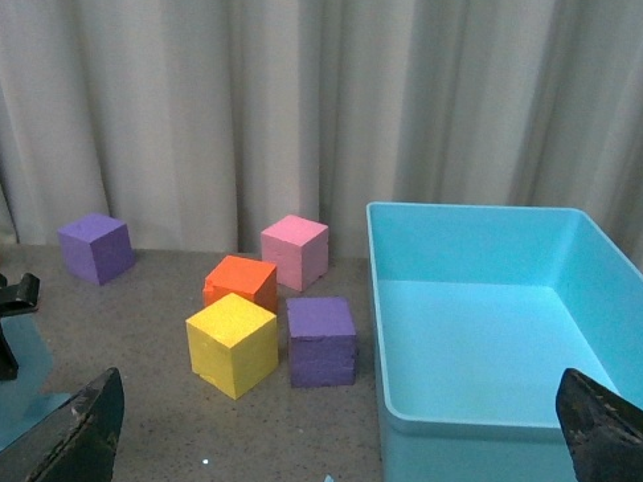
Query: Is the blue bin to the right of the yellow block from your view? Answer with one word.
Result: Yes
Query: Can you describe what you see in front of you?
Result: I see several coloured blocks on a speckled grey-brown surface, next to a large, light blue open bin on the right. The blocks are purple, orange, yellow and pink, and a pale grey curtain hangs behind everything. Dark gripper fingers show at the lower left and right edges.
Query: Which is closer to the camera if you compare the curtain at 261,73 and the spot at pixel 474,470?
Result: The spot at pixel 474,470.
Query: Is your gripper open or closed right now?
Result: My gripper is open, with its fingers spread wide apart.
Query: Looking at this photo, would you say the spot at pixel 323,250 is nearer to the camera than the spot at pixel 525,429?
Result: Nope.
